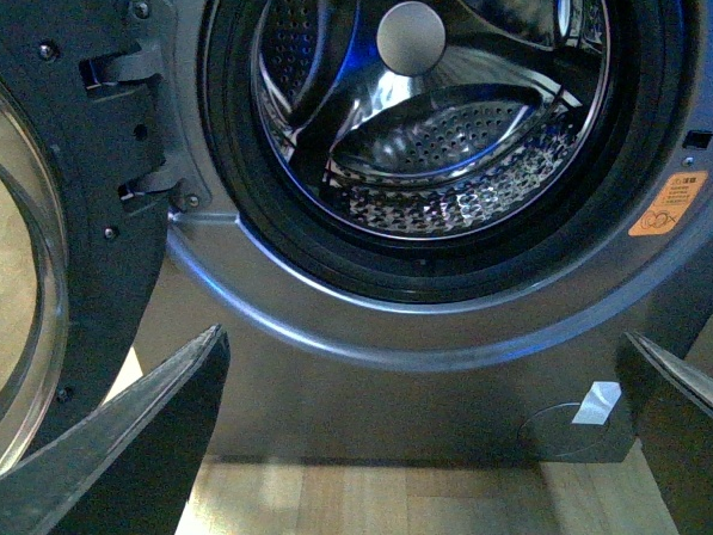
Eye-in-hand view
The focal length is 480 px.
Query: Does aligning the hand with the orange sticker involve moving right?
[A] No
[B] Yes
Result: [B]
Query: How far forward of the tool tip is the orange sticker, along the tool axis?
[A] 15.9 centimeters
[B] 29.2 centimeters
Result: [B]
